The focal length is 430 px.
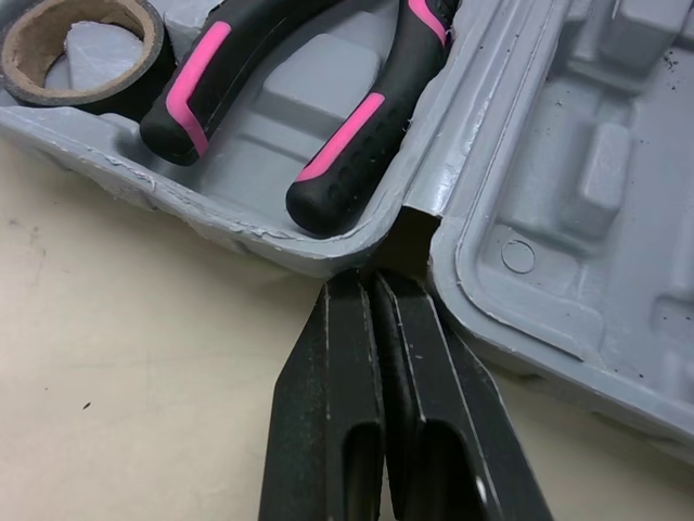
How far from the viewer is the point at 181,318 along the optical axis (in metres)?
0.107

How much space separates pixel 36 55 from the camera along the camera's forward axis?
0.110 m

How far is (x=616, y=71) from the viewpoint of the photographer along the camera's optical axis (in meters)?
0.117

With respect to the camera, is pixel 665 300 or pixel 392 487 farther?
pixel 665 300

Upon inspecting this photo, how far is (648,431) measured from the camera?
7.2 centimetres

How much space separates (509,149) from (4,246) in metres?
0.134

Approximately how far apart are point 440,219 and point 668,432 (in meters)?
0.052

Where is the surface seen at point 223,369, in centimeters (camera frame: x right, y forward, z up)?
(-3.0, 10.1, -2.6)

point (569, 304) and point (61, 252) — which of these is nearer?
point (569, 304)

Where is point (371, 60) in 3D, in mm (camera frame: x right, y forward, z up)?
(6, 113, 53)

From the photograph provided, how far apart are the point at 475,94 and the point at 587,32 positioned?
0.051m

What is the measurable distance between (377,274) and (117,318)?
7.2 centimetres

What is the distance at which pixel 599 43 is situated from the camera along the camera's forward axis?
0.379 feet

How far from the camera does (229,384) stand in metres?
0.100

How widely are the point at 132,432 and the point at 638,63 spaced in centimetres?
16.0

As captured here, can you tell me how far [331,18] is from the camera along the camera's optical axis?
0.395 ft

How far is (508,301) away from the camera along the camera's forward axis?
0.076 m

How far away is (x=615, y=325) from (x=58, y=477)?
0.421 feet

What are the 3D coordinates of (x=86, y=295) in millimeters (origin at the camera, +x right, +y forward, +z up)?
(-69, 111, -9)

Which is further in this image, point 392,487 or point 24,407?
point 24,407

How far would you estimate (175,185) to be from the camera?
0.089 metres
